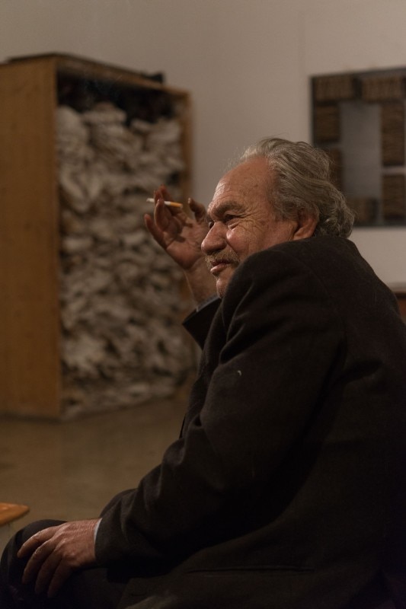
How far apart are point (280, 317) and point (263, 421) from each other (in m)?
0.15

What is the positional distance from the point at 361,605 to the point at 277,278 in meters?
0.51

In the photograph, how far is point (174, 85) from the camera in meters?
5.89

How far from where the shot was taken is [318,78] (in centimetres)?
537

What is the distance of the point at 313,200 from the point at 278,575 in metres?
0.63

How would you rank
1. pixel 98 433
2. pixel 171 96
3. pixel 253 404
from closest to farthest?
pixel 253 404, pixel 98 433, pixel 171 96

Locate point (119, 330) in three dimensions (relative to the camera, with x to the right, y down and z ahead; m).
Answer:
(-0.53, 0.17, 5.53)

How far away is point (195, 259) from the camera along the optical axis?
2199 mm

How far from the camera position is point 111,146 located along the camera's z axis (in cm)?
533

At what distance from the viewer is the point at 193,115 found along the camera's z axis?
5914 mm

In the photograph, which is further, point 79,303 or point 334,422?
point 79,303

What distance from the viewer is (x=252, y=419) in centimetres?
121

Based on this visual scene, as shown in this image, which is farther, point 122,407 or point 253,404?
point 122,407

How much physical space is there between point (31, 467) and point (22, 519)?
2.46 ft

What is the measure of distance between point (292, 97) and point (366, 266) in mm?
4273

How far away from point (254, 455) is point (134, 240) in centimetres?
437

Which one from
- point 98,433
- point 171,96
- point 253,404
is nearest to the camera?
point 253,404

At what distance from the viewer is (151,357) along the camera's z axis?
18.8ft

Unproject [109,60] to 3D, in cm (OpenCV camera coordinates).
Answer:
(-63, -164, 586)

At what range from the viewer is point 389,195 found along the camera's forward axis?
5242mm

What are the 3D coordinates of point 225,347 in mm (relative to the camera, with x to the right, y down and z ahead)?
(33, 63, 1283)

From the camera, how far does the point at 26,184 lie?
16.5ft

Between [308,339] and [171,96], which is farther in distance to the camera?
[171,96]
